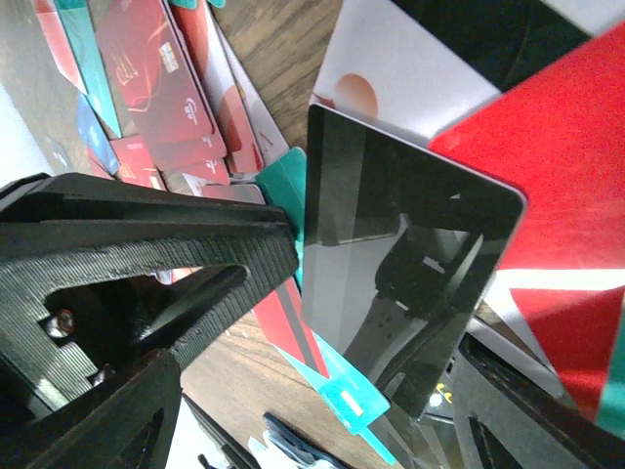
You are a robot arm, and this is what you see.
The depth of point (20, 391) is 9.7 centimeters.
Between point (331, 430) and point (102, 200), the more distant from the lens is point (331, 430).
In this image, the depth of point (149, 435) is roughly 8.2 centimeters.
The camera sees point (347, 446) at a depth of 19.0 centimeters.
